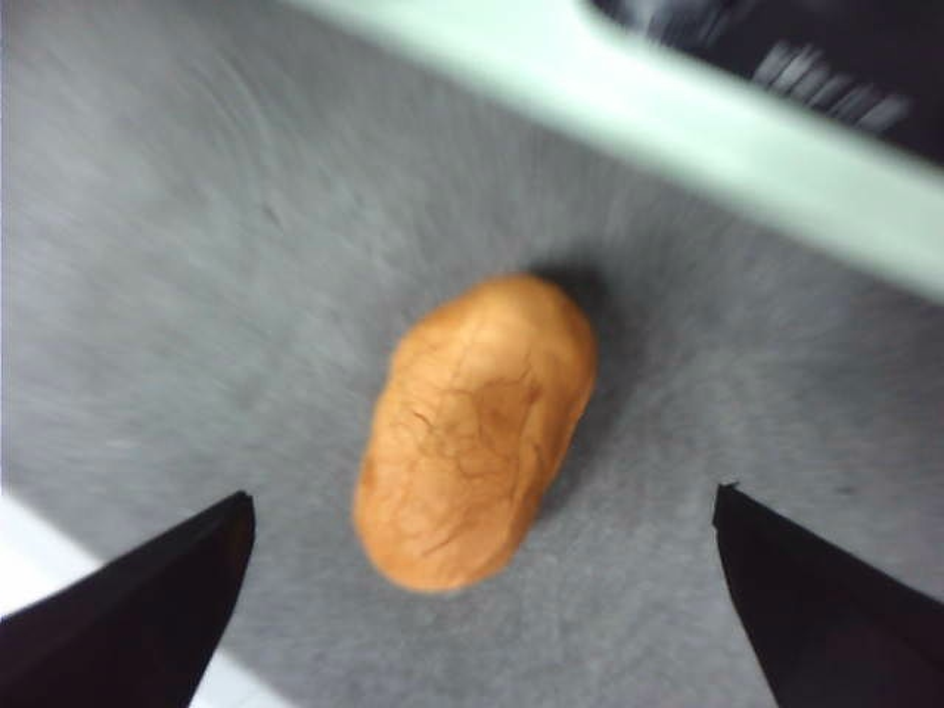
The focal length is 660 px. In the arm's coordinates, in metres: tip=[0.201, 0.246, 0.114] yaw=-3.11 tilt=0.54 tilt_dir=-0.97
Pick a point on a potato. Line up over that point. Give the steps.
Potato: pixel (483, 398)
Spot straight below the gripper: (537, 485)
Error right in the image: about -0.013 m
Error up in the image: about 0.021 m
Image right, in the arm's axes = (cos(yaw), sin(yaw)) = (cos(-3.11), sin(-3.11)) = (-1.000, -0.032)
Image up, in the arm's axes = (-sin(yaw), cos(yaw)) = (0.032, -1.000)
Move = error right * image right + error up * image up = -0.013 * (-1.000, -0.032) + 0.021 * (0.032, -1.000) = (0.014, -0.021) m
Goal = tip + move = (0.201, 0.246) + (0.014, -0.021) = (0.215, 0.225) m
Length of the move = sqrt(0.014^2 + (-0.021)^2) = 0.025 m
Lined up before moving (within 0.02 m)? 0.025 >= 0.02, so no
